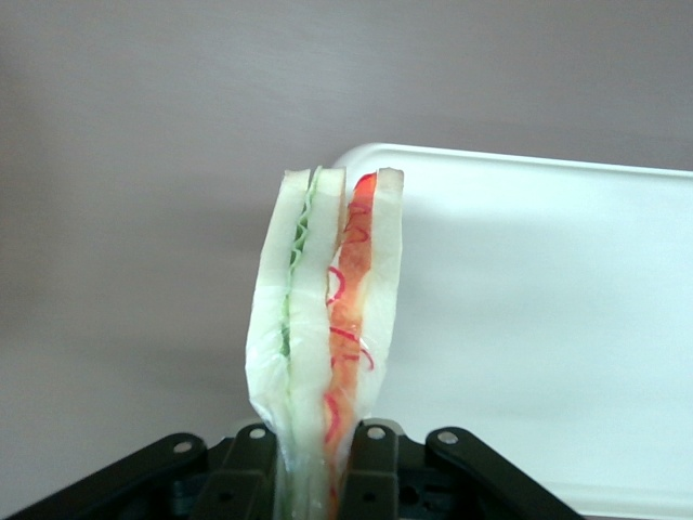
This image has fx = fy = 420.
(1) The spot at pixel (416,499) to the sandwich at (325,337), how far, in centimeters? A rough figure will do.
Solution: I'd say 5 centimeters.
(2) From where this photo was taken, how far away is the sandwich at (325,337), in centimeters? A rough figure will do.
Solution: The sandwich at (325,337) sits about 12 centimeters away.
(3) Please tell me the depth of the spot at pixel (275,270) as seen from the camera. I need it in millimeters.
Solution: The spot at pixel (275,270) sits about 135 millimeters away.
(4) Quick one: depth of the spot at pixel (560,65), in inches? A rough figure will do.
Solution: Maybe 10 inches.
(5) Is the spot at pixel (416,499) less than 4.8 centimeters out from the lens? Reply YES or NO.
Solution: NO
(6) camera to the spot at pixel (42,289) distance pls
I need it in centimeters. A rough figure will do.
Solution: 29 centimeters, roughly.
